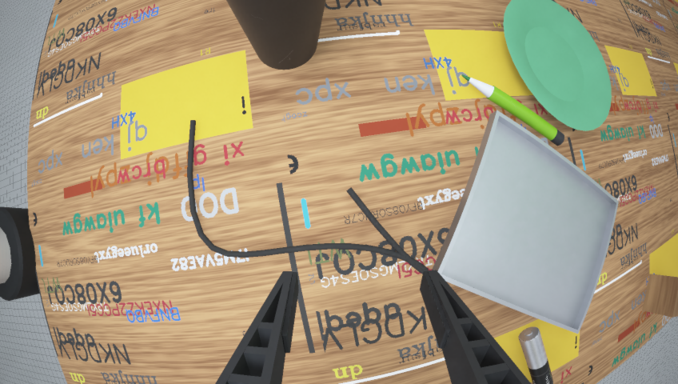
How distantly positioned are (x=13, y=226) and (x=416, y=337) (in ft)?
1.15

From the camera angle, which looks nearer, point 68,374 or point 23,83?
point 68,374

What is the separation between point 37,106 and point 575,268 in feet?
1.71

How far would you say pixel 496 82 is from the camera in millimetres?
218

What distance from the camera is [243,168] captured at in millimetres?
199

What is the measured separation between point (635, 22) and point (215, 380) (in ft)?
2.17

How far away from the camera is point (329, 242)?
19.8cm

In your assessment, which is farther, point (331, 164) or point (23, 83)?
point (23, 83)

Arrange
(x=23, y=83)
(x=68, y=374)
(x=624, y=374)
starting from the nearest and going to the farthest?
(x=68, y=374) → (x=23, y=83) → (x=624, y=374)

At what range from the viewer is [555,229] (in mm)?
208

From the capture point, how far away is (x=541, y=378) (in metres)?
0.18

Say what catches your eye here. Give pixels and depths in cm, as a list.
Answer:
- tray [528, 228]: 20.6 cm
- block [662, 295]: 19.0 cm
- plate [558, 62]: 22.2 cm
- marker [518, 110]: 20.6 cm
- battery [536, 356]: 18.4 cm

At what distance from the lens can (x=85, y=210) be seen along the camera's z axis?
0.613 feet

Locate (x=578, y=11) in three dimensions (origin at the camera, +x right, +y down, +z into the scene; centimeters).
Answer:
(28.0, -21.1, 23.8)

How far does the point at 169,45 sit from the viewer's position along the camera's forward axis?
202 millimetres

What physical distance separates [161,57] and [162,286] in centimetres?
17.6

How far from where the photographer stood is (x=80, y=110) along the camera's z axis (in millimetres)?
192

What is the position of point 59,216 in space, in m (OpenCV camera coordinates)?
(-0.237, 0.021, 0.184)
